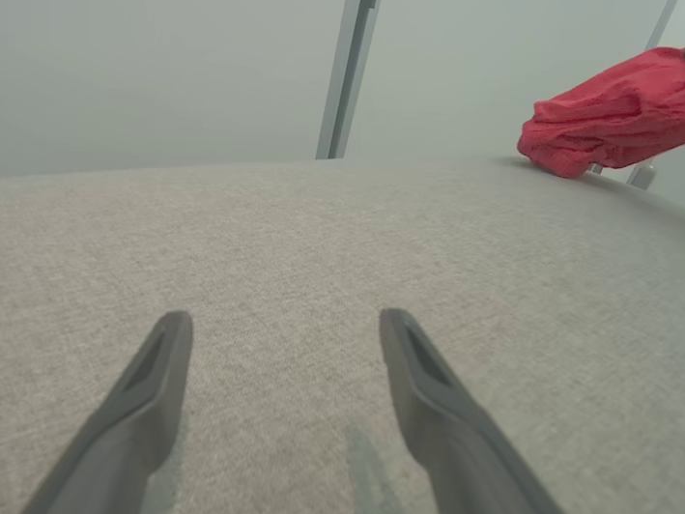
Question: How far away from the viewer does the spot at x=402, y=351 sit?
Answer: The spot at x=402, y=351 sits about 9.0 cm away.

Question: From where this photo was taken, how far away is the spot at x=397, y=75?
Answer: It's 79.2 cm away.

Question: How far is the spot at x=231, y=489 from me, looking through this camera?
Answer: Roughly 9.7 cm.

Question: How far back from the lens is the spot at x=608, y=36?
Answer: The depth is 114.4 cm.

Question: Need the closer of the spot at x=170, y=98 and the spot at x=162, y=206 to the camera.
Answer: The spot at x=162, y=206 is nearer.

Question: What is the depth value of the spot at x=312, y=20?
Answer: Roughly 64.5 cm from the viewpoint.

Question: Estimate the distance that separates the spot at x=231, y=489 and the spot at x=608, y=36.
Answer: Approximately 133.1 cm.

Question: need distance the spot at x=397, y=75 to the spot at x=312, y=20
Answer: Roughly 19.5 cm.

